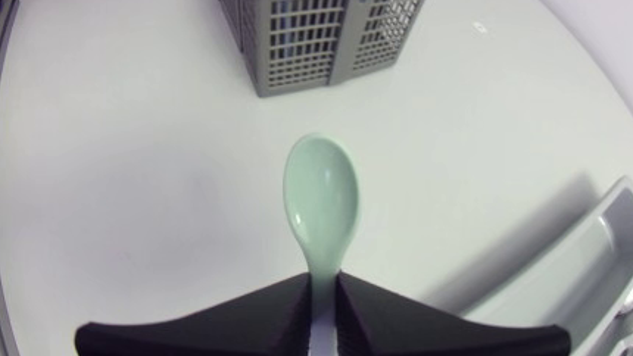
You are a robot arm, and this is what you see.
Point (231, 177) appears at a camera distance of 9.9 in.
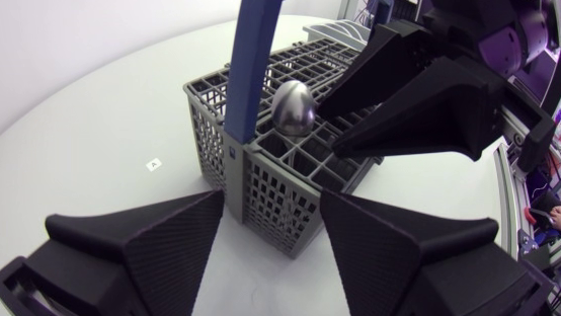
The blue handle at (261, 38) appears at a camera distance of 3.7 in.
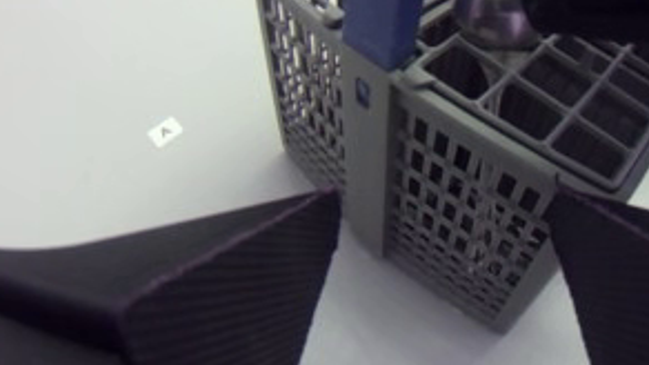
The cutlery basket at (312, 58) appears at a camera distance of 6.3 in.
